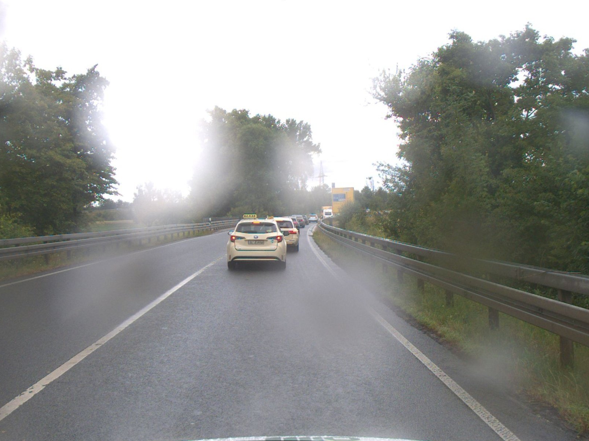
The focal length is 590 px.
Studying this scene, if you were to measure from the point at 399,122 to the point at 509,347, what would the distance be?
19108 millimetres

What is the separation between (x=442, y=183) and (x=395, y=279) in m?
6.37

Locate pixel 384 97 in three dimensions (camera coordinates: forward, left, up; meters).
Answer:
(26.71, -4.04, 5.25)

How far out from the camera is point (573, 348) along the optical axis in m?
6.10

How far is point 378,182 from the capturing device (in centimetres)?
2549

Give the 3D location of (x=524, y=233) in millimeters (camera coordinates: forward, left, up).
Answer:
(12397, -4739, -256)

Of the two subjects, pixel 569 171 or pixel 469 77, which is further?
pixel 469 77

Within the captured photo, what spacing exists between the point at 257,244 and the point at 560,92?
924cm

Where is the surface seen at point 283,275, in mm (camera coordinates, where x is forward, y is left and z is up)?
(15892, 303, -1392)

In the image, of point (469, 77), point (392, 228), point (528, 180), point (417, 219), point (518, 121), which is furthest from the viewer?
point (392, 228)

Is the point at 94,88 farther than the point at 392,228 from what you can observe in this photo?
Yes

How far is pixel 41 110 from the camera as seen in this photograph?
25.9 meters

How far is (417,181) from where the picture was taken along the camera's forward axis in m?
24.1

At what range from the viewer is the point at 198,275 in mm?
15664

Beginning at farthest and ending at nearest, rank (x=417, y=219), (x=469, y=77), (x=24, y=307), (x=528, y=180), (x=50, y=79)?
(x=50, y=79) → (x=417, y=219) → (x=469, y=77) → (x=528, y=180) → (x=24, y=307)

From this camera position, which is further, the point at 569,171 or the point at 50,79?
the point at 50,79

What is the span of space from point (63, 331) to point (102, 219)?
974 inches

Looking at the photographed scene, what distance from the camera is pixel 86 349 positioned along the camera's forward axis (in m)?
6.80

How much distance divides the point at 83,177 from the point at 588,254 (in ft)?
80.2

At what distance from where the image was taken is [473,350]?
6.56 m

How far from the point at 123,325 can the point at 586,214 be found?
6.94 metres

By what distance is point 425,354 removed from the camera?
6.86 metres

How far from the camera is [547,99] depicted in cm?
1612
